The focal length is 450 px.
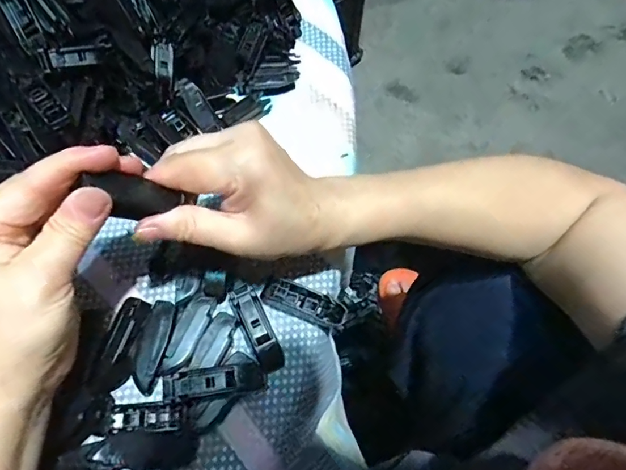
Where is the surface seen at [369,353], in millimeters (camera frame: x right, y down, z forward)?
(135, 284, 1075)

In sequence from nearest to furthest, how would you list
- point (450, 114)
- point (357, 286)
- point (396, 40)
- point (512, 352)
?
1. point (512, 352)
2. point (357, 286)
3. point (450, 114)
4. point (396, 40)

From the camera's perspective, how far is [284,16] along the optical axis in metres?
0.373

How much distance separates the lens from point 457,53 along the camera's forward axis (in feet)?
4.938

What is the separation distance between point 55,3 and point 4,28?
40 mm

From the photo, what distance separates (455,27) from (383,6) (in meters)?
0.278

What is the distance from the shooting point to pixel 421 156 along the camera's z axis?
53.44 inches

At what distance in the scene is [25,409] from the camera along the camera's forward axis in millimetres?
183

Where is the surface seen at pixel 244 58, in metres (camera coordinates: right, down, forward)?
(-0.055, -0.143, 0.357)

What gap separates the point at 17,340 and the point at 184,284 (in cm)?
12.0

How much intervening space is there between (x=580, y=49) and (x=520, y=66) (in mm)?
289

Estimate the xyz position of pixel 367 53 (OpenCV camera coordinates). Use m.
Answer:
(0.185, -0.621, 1.527)

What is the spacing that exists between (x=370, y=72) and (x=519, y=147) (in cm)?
53.7

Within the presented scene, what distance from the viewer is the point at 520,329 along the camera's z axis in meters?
0.349

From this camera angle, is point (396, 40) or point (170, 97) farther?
point (396, 40)

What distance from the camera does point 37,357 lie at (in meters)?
0.180

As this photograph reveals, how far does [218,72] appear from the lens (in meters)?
0.354

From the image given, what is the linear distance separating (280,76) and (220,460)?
0.933 feet

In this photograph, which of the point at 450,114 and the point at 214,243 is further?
the point at 450,114

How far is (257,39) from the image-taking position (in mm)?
356

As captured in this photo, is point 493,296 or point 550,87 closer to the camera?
point 493,296

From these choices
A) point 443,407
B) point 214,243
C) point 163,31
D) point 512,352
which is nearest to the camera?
point 214,243

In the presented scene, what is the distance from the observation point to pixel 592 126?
147.2cm
